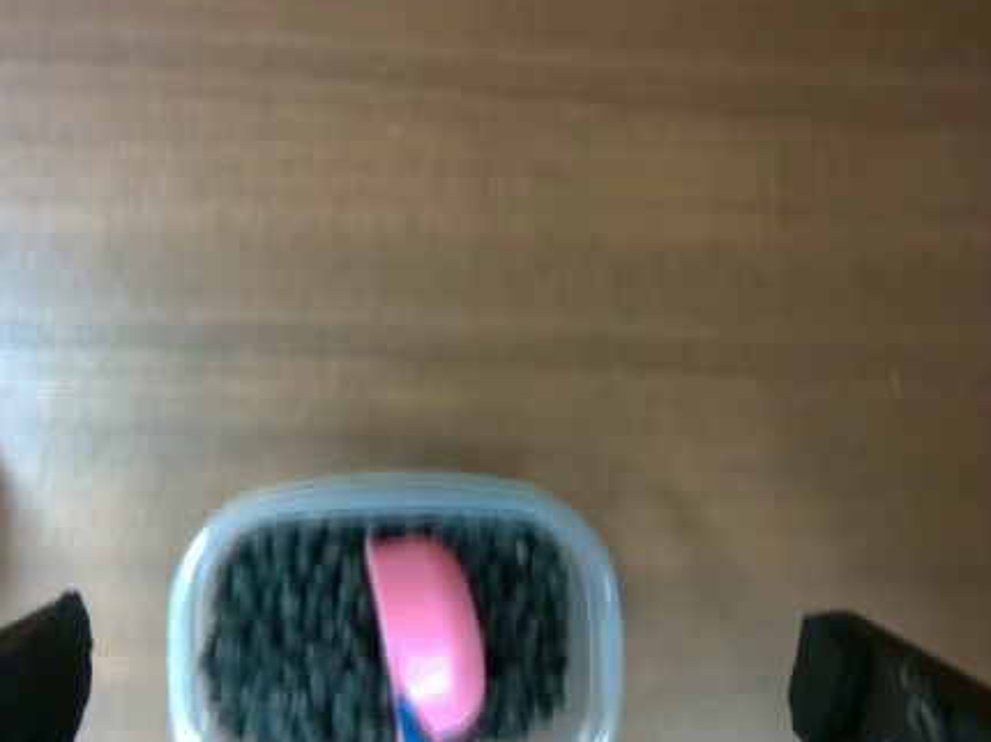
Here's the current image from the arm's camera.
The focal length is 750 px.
The left/right gap between the gripper fingers and the pink scoop measures 0.5 inches to the left.
The approach depth from the fingertips to the pink scoop is about 5.4 inches.
